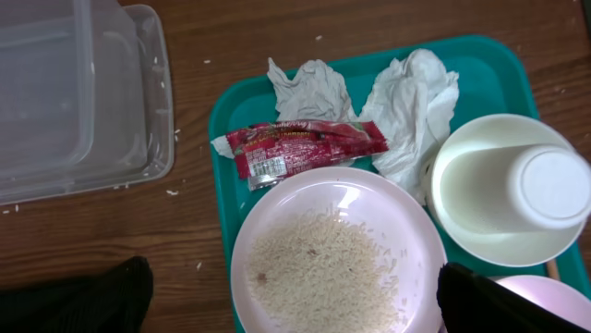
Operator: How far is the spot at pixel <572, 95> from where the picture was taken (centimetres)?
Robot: The depth is 28.9 centimetres.
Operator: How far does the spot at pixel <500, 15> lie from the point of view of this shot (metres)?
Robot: Somewhere near 0.305 metres.
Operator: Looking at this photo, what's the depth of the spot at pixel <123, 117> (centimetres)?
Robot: It's 27.1 centimetres away.
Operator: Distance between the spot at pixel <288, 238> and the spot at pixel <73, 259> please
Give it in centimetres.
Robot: ~22.0 centimetres
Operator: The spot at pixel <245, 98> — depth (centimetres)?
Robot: It's 30.5 centimetres away.
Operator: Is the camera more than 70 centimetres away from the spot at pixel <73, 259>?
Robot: No.
